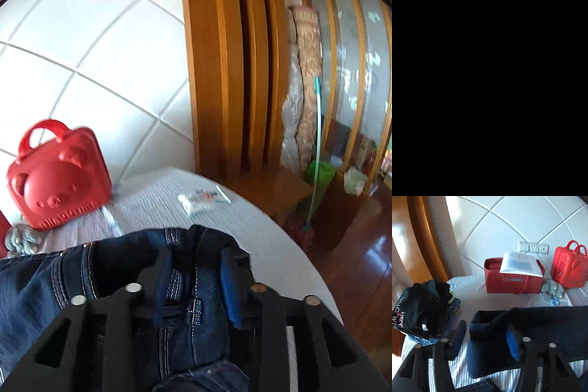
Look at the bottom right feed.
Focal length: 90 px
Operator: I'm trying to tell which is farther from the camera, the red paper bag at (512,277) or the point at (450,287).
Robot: point at (450,287)
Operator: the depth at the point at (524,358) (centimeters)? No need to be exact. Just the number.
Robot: 5
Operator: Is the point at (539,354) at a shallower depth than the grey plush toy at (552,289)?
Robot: Yes.
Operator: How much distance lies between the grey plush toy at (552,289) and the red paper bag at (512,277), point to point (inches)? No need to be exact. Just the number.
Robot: 9
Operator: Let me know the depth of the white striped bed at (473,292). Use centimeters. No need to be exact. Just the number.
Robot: 51
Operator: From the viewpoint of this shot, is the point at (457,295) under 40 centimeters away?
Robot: No.
